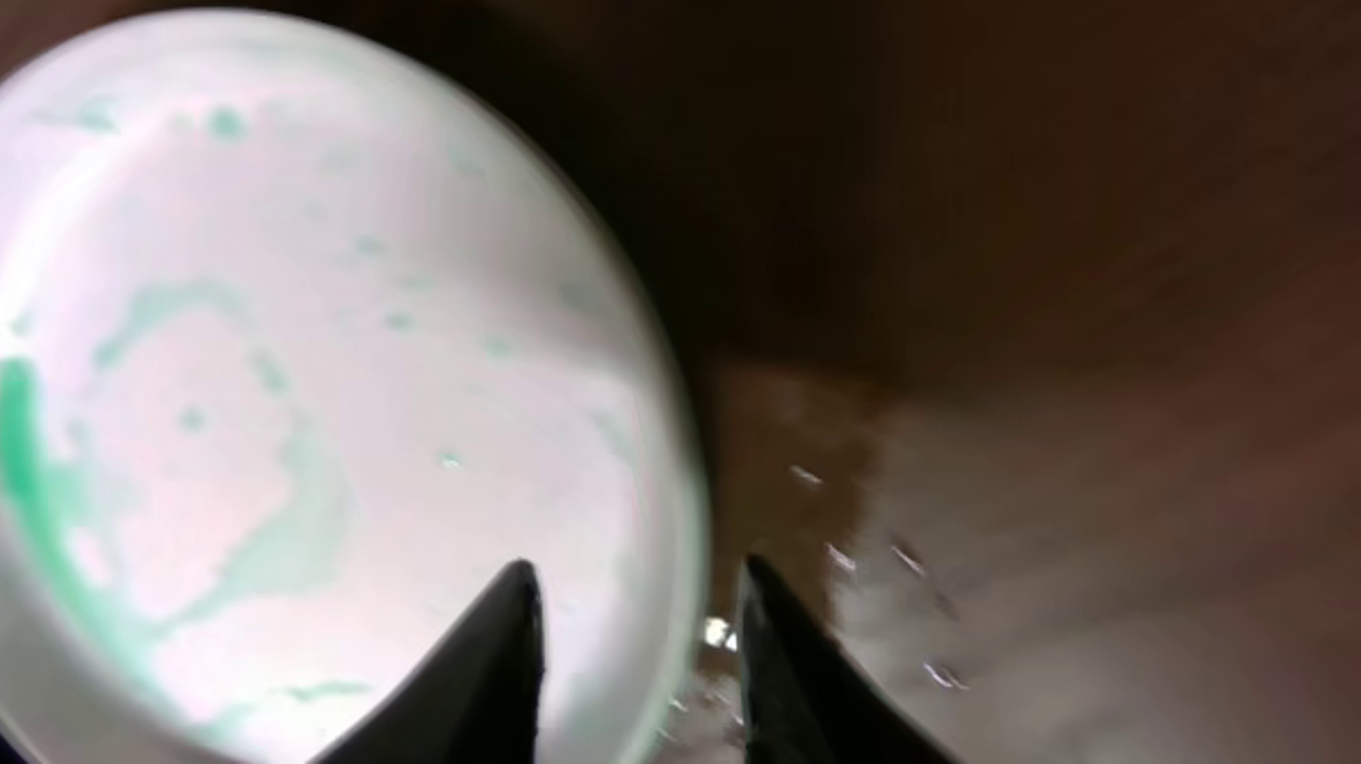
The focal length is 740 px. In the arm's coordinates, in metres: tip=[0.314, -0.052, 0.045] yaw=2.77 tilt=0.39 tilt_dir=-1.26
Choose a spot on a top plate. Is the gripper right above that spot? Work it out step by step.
Top plate: pixel (292, 377)
Going straight down, the gripper lands at: (683, 513)
Offset right in the picture ≈ -0.086 m
Offset up in the picture ≈ 0.020 m
Picture right, in the arm's axes = (cos(yaw), sin(yaw)) = (cos(2.77), sin(2.77)) = (-0.932, 0.363)
Picture up, in the arm's axes = (-sin(yaw), cos(yaw)) = (-0.363, -0.932)
Move = offset right × picture right + offset up × picture up = -0.086 × (-0.932, 0.363) + 0.020 × (-0.363, -0.932) = (0.073, -0.050) m
New position = tip + move = (0.314, -0.052) + (0.073, -0.050) = (0.387, -0.102) m
Distance to move = √(0.073² + (-0.050)²) = 0.088 m
Lined up (within 0.02 m)? 0.088 ≥ 0.02, so no
